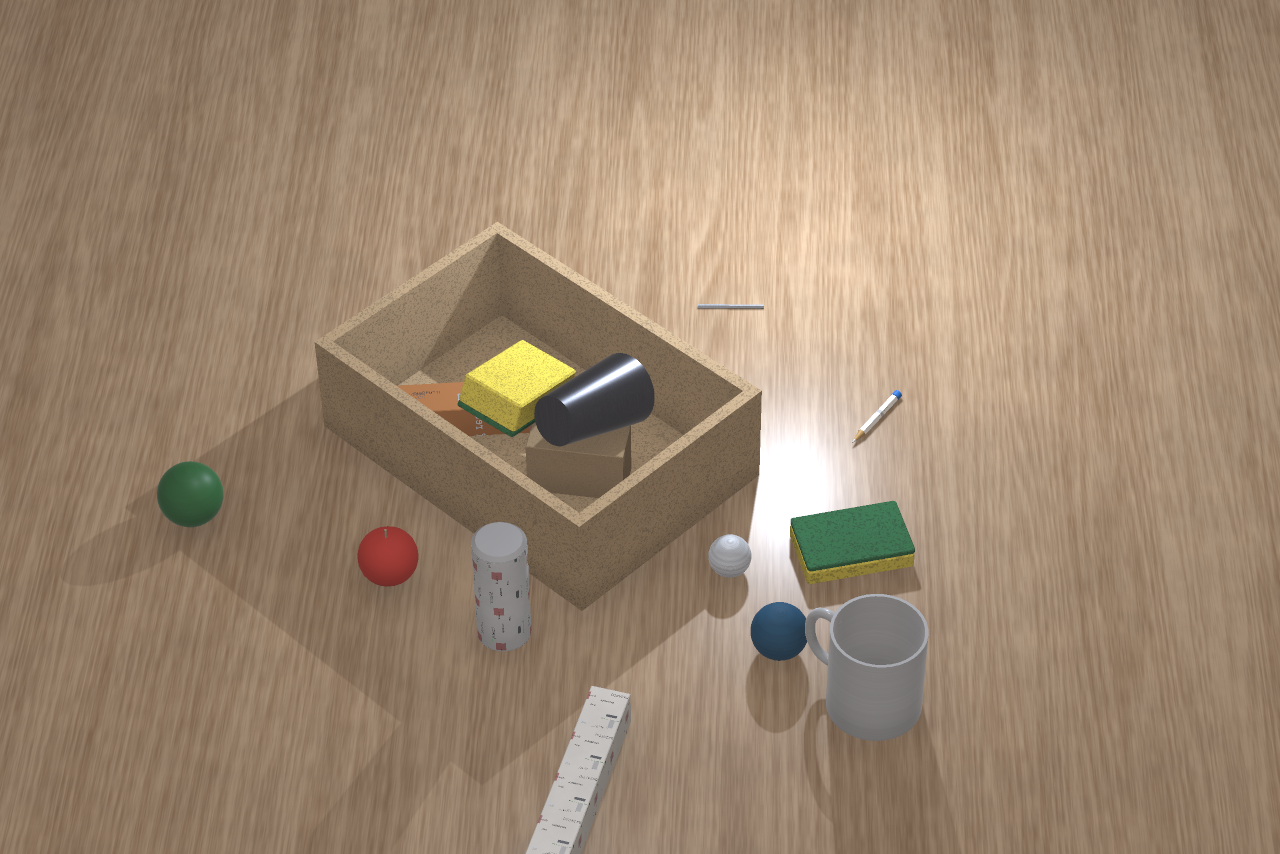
more distant of the ball at <729, 556> / the spot at <1, 178>: the spot at <1, 178>
more distant of the spot at <651, 57> / the spot at <240, 639>: the spot at <651, 57>
more distant of the spot at <615, 253> / the spot at <833, 670>: the spot at <615, 253>
the sponge at <852, 542> distance from lens: 9.7 ft
